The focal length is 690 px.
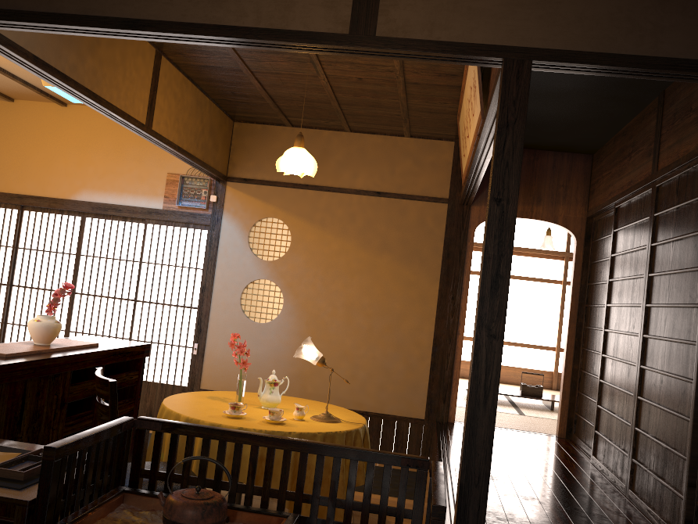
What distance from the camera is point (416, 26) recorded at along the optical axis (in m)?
2.65

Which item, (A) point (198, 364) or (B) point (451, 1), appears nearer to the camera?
(B) point (451, 1)

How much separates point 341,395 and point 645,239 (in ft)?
10.2

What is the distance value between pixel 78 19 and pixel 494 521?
9.93 ft

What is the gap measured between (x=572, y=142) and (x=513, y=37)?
3644mm

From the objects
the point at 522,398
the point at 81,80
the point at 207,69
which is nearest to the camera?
the point at 81,80

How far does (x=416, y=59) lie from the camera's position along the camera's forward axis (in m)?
2.72

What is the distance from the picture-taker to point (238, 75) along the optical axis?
17.2ft

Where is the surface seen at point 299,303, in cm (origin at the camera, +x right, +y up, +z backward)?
(-47, -39, -657)

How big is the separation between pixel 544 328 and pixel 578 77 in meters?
10.9

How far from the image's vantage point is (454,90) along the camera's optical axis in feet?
16.4

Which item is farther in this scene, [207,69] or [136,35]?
[207,69]

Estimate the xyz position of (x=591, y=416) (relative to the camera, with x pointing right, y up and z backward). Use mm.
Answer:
(1979, -1260, -5671)

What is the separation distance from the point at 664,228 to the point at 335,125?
3236 mm

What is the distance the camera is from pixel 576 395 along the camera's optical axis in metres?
6.20

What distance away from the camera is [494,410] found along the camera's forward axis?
2.52m

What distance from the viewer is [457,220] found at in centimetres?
644

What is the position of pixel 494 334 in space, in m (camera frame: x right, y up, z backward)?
(0.53, -0.26, -2.54)

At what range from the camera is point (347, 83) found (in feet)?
16.8

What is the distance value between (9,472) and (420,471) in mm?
1371

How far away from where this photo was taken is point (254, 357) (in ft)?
21.6

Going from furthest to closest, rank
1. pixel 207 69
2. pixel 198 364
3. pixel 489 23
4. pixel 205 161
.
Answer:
1. pixel 198 364
2. pixel 205 161
3. pixel 207 69
4. pixel 489 23

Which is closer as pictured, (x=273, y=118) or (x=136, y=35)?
(x=136, y=35)
